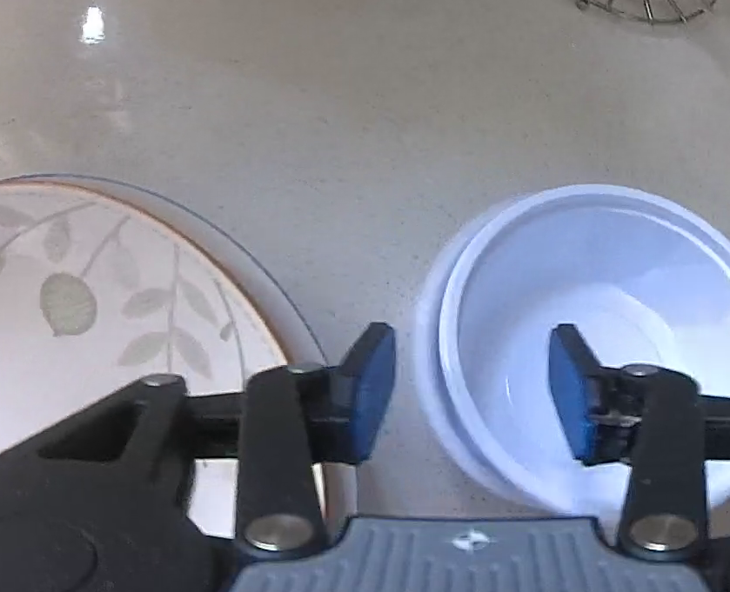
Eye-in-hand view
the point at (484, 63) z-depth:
0.29 meters
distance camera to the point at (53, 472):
0.07 meters
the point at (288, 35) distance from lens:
0.28 meters
